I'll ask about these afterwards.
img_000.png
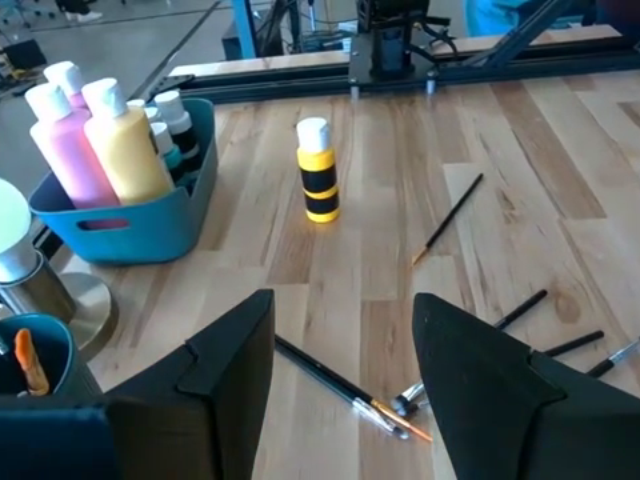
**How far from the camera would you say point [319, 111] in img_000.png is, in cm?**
61.3 centimeters

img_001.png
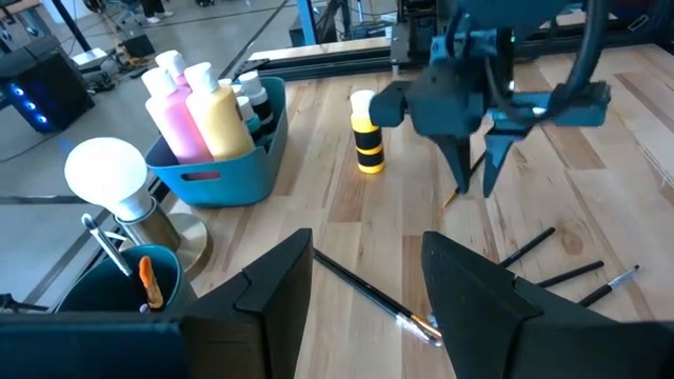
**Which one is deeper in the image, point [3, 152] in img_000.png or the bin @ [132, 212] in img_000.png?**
point [3, 152] in img_000.png

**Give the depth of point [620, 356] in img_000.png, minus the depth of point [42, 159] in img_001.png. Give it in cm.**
-227.1 centimeters

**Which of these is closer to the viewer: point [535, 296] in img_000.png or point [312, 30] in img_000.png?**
point [535, 296] in img_000.png

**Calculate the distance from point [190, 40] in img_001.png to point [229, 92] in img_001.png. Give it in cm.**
426.4 centimeters

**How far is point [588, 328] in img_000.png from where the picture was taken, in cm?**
30.9 centimeters

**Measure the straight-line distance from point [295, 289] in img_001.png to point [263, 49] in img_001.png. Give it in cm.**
360.4 centimeters

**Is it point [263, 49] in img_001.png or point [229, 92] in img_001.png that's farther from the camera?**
point [263, 49] in img_001.png

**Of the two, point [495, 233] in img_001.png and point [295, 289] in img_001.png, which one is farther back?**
point [495, 233] in img_001.png

